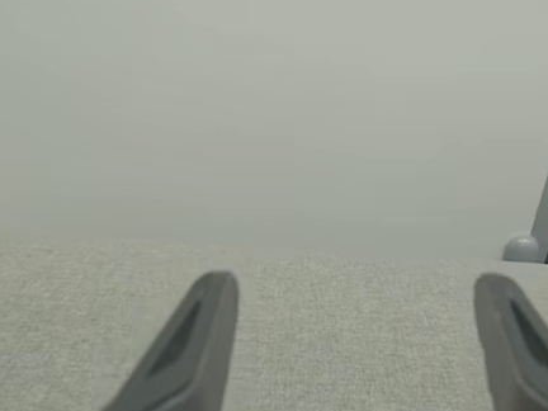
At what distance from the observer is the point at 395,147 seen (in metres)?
0.660

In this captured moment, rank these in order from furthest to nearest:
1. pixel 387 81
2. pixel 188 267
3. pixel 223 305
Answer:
pixel 387 81 → pixel 188 267 → pixel 223 305

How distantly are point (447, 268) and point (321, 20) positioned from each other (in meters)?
0.320

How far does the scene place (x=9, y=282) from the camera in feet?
1.170

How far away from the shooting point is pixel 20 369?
0.285 m

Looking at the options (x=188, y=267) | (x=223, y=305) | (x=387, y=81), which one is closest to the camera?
(x=223, y=305)

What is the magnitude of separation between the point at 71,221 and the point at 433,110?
1.370 ft

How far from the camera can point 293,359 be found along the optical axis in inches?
11.46

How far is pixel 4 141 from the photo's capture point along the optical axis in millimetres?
703

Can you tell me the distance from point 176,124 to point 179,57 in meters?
0.070

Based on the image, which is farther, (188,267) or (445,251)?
(445,251)

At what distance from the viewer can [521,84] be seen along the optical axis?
0.616 meters

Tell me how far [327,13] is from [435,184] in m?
0.214

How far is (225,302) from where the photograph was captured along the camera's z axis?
0.097 m

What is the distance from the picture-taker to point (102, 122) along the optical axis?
0.682 m

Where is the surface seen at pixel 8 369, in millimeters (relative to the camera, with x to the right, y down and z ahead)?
(-114, 72, 285)

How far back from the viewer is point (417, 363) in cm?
28.9

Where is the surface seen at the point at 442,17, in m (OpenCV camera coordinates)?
(0.164, -0.184, 0.598)

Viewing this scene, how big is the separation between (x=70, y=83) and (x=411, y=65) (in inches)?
13.48

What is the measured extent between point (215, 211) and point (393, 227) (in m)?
0.202

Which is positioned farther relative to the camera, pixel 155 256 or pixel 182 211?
pixel 182 211

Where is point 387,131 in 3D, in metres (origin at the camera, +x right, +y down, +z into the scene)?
(0.121, -0.079, 0.652)
